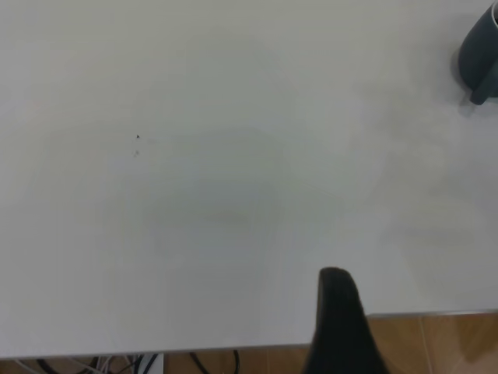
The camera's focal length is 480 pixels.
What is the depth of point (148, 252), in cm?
47.9
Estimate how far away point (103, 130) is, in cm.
53.1
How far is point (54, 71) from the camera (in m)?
0.559
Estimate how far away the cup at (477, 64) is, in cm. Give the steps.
True size ~ 9.2 cm
Edges: (477, 21), (477, 104)
Apparent size = 104 - 21 = 83 px
Distance from the camera = focal length * true size / apparent size = 480 * 9.2 / 83 = 53.2 cm
